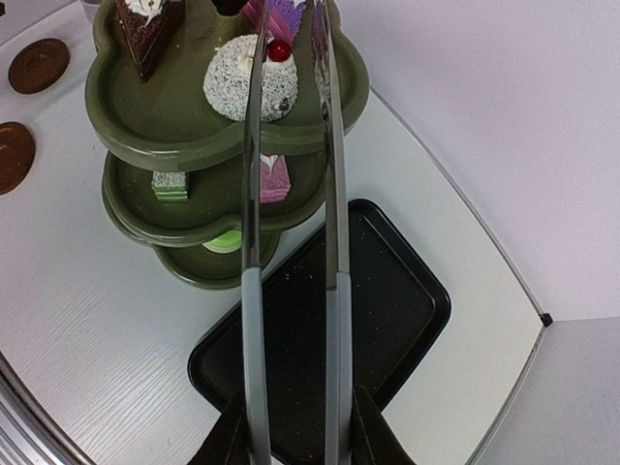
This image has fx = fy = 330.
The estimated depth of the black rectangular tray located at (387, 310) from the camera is 0.467 metres.
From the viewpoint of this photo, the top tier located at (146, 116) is 0.171 metres away.
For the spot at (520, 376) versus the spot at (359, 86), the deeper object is the spot at (520, 376).
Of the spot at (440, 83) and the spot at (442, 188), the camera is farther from the spot at (442, 188).
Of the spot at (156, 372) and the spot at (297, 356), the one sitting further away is the spot at (297, 356).
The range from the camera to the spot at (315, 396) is 0.404 metres.
